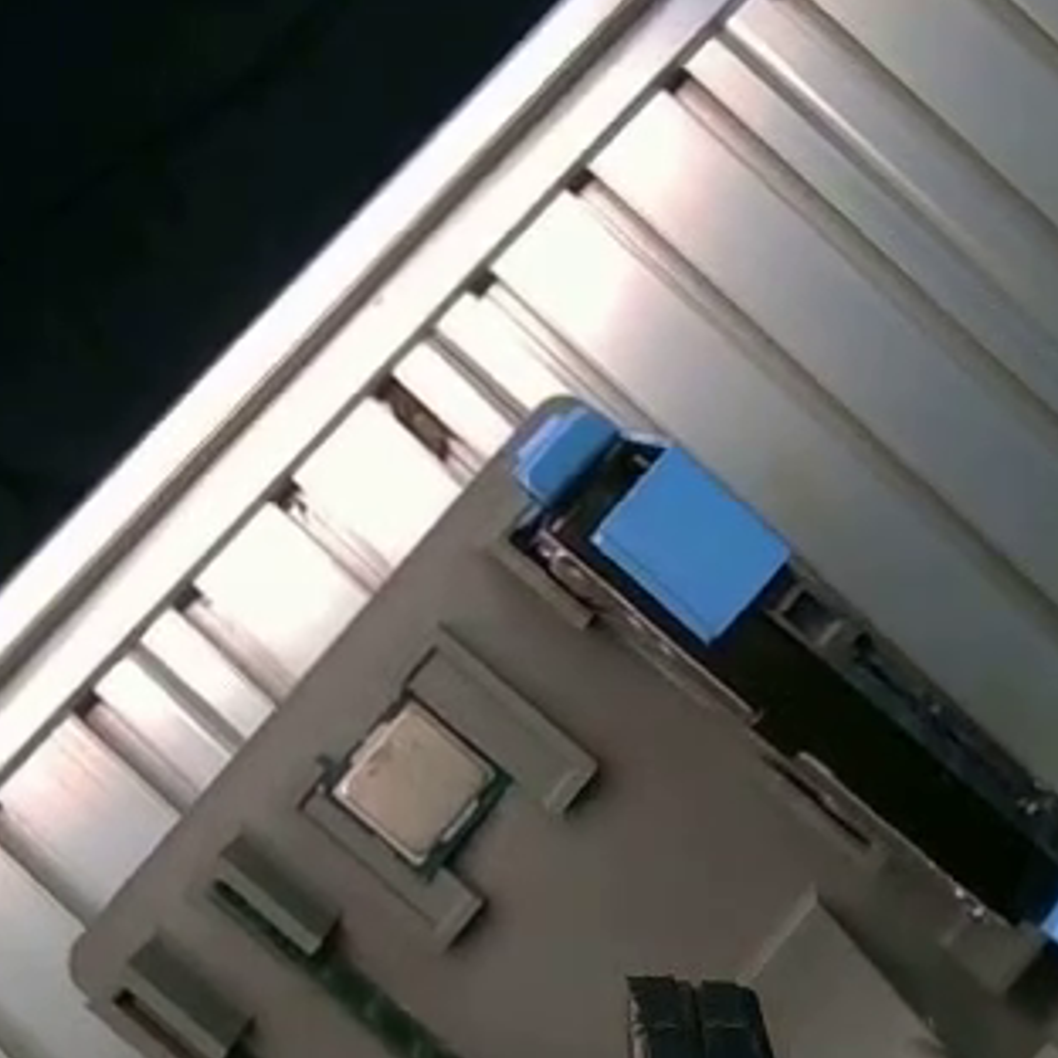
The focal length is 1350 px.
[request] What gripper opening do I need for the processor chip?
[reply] 0.035 meters
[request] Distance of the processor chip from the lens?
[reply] 0.354 meters
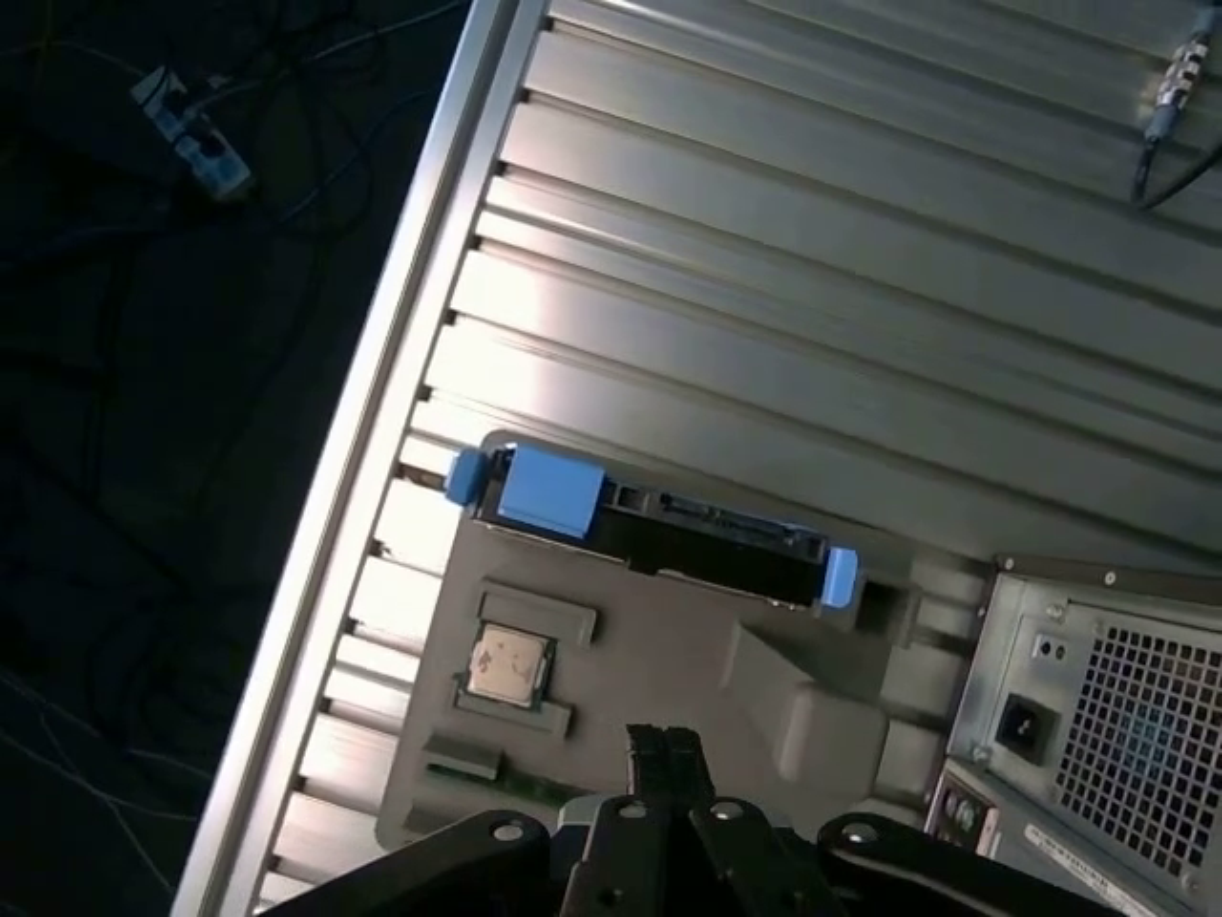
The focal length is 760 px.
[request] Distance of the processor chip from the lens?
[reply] 0.351 meters
